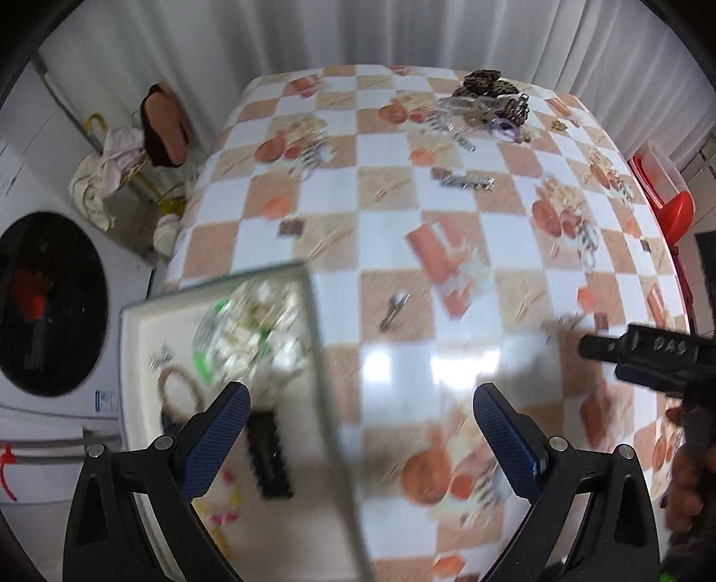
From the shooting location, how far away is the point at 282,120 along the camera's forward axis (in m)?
0.321

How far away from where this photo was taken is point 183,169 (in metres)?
0.777

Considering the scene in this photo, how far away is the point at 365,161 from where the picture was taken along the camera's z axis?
287 mm

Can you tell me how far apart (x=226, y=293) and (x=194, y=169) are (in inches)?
32.78

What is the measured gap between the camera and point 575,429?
188 millimetres

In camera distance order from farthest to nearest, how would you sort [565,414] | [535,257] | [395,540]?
[535,257]
[565,414]
[395,540]

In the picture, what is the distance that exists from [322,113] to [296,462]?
1.380ft

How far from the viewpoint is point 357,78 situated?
0.361 metres

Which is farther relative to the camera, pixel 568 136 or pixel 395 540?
pixel 568 136

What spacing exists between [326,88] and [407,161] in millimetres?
233

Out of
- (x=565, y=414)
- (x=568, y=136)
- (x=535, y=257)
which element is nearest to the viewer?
(x=565, y=414)

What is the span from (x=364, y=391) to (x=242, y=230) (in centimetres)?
19.9

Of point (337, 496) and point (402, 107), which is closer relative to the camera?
point (337, 496)

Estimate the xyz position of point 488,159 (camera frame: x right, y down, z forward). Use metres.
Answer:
(0.161, -0.185, 0.287)

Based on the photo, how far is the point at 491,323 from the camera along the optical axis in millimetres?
225

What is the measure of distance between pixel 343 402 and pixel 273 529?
137 millimetres

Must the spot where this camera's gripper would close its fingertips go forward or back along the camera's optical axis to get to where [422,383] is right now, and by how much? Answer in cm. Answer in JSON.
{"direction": "forward", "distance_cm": 8.3}

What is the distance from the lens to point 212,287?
8.33 inches

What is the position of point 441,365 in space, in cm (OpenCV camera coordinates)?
(6.6, 4.9, 21.7)

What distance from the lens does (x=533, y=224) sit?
25.5 centimetres

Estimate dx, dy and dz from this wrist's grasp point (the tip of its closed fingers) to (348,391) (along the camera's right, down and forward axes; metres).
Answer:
(-0.010, 0.033, 0.083)

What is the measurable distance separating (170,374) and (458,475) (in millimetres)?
274

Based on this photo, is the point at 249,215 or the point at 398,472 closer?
the point at 398,472

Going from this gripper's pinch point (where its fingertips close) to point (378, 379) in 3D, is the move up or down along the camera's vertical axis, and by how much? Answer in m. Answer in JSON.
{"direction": "down", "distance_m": 0.024}

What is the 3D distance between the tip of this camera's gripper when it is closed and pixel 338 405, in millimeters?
93

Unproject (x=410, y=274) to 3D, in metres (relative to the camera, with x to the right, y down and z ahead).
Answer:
(0.043, -0.028, 0.242)

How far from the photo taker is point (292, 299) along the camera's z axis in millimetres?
204
